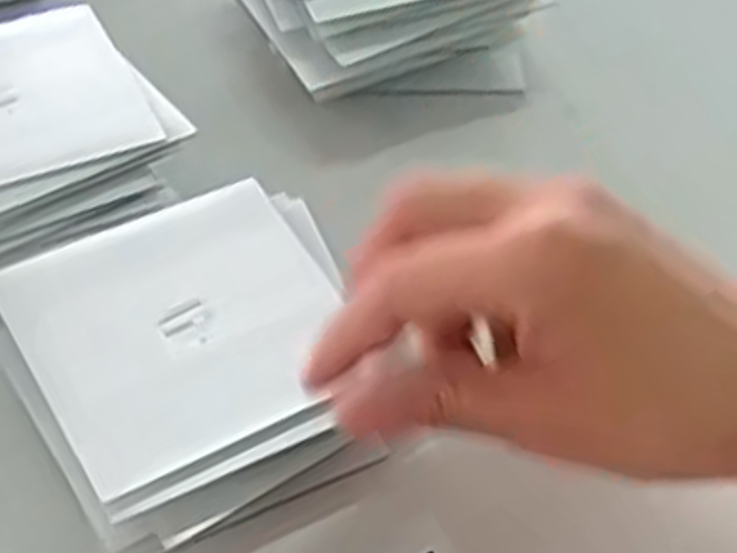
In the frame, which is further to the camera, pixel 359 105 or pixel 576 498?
pixel 359 105

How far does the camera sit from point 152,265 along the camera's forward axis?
14.63 inches

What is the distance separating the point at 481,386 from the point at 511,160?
0.631 feet

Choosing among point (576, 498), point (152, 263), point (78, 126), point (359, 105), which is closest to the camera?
point (576, 498)

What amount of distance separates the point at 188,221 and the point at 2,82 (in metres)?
0.099

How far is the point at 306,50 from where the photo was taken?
17.35 inches

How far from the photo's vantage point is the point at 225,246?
1.236 ft

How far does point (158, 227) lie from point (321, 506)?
0.342 ft

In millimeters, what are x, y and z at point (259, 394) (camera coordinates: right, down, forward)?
(-31, 34, 345)

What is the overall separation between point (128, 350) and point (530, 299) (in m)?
0.131

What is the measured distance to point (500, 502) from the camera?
0.339 metres

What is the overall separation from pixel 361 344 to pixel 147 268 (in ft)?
0.329

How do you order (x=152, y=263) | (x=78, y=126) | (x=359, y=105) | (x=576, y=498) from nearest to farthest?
(x=576, y=498) < (x=152, y=263) < (x=78, y=126) < (x=359, y=105)

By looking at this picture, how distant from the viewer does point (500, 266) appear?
0.907ft

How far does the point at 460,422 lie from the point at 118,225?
152 mm

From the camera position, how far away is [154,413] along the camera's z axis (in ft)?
1.110

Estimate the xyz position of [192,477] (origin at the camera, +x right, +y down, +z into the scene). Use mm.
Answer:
(-48, 56, 332)

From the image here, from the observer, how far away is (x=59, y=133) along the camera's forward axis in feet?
1.345

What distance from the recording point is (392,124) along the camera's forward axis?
0.482 meters

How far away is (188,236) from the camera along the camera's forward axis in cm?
38.0

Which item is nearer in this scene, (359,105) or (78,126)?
(78,126)

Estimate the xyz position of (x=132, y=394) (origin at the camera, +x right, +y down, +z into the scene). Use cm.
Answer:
(-6.6, 3.4, 34.1)
